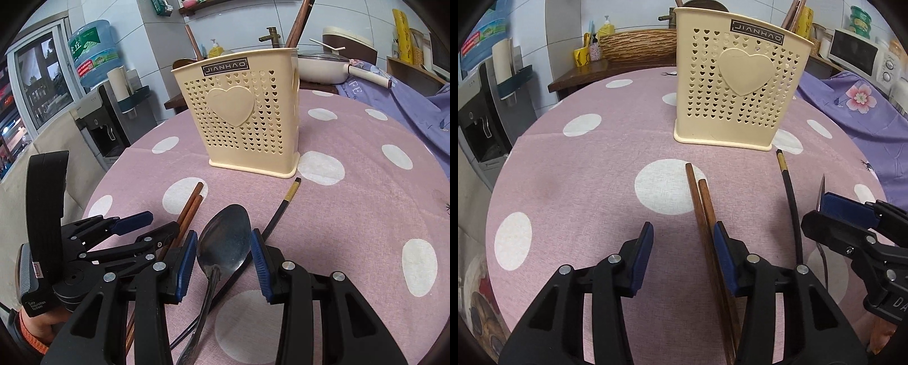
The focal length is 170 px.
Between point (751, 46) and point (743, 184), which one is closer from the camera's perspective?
point (751, 46)

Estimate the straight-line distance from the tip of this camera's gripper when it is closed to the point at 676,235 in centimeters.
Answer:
1.0

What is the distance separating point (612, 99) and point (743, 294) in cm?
35.7

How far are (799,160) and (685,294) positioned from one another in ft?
0.73

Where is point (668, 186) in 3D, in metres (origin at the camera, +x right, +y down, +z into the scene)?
(-0.014, 0.005, 0.164)

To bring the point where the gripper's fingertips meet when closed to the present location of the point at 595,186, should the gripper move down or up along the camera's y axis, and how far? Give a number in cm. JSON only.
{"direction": "up", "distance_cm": 2.9}

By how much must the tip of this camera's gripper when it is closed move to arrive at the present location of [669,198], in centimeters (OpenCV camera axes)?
(-1.2, -1.9, 2.4)

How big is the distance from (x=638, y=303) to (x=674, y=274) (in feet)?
0.12

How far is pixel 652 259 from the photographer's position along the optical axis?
0.12 meters

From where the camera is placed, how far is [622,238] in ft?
0.42

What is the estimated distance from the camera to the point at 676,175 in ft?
0.57

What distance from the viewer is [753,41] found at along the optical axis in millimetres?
108

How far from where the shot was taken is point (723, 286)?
0.11 metres

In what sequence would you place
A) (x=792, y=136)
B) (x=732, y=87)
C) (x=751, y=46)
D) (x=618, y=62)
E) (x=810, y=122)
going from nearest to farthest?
(x=751, y=46) → (x=732, y=87) → (x=792, y=136) → (x=810, y=122) → (x=618, y=62)

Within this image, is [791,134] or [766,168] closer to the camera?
[766,168]

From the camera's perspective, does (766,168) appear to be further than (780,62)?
Yes

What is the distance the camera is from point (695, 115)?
0.18 metres

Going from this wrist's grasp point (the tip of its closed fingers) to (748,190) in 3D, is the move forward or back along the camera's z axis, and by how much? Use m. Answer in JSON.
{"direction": "forward", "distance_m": 0.035}

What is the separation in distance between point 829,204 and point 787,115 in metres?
0.28

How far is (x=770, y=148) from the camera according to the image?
20.9 centimetres

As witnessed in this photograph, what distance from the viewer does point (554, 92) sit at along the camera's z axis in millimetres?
543

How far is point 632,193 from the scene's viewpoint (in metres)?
0.16

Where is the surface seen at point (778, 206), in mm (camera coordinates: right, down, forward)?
(95, 25, 154)

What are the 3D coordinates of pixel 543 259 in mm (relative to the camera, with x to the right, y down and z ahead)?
(-121, 68, 103)

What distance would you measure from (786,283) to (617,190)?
15.2 centimetres

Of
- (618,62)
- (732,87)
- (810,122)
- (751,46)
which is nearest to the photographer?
(751,46)

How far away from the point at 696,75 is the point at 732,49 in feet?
0.14
